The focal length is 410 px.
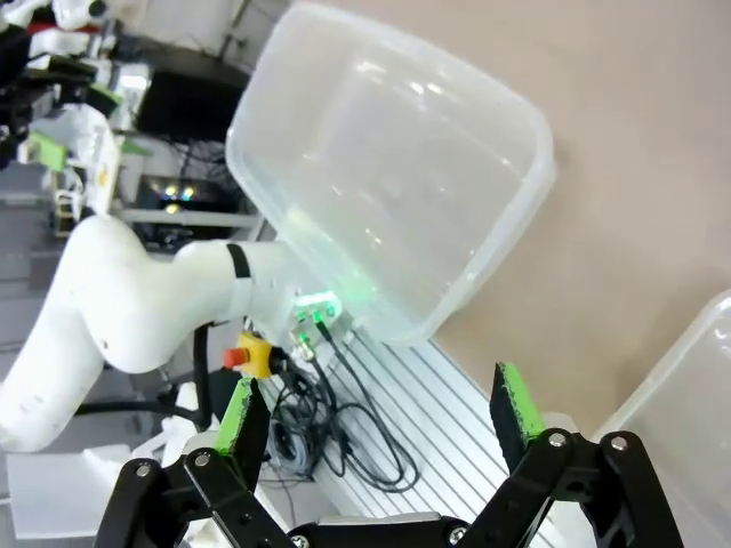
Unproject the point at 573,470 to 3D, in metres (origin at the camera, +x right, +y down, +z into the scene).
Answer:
(0.050, 0.047, 0.087)

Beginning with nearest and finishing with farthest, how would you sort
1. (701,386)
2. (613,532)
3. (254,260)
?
(613,532) < (701,386) < (254,260)

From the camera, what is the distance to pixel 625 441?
88 mm

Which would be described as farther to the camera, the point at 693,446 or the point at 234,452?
the point at 693,446

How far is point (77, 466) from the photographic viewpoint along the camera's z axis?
737 mm

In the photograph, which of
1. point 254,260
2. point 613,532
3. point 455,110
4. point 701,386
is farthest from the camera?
point 254,260

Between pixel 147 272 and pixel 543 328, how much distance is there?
42.0 cm

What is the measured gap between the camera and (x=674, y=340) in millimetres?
259

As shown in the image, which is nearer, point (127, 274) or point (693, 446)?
point (693, 446)

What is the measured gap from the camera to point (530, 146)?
31.9 centimetres

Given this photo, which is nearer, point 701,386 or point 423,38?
point 701,386

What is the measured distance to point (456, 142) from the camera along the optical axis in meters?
0.372

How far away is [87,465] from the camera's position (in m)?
0.747

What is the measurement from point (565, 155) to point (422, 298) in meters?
0.189

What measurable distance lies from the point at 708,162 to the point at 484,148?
20.0 centimetres

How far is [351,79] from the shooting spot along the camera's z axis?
18.49 inches

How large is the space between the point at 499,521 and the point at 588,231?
0.957 ft

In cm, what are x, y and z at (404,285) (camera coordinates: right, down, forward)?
(3.4, 0.4, 41.3)

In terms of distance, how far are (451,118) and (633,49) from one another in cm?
18.8

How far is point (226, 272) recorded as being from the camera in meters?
0.511

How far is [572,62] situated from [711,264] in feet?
0.670

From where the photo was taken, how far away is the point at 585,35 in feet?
0.930

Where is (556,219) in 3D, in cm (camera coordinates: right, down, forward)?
(15.5, -5.2, 31.9)
